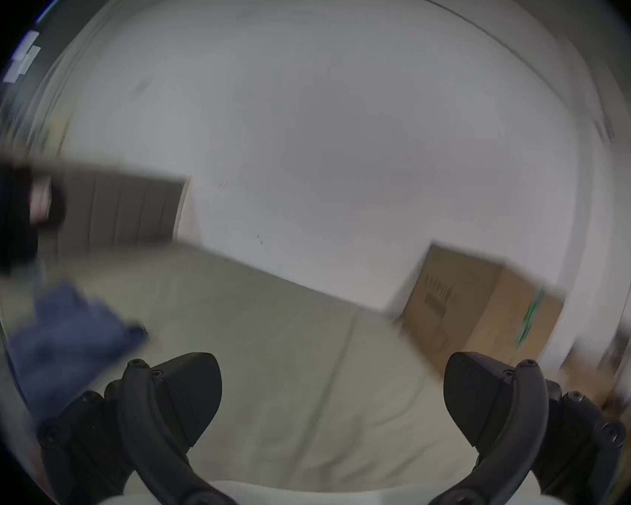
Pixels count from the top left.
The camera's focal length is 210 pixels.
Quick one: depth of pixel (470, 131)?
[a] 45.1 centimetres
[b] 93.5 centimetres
b
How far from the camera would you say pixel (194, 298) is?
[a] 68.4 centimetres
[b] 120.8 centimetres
a
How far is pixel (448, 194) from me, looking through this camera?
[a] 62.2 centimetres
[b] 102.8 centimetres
b
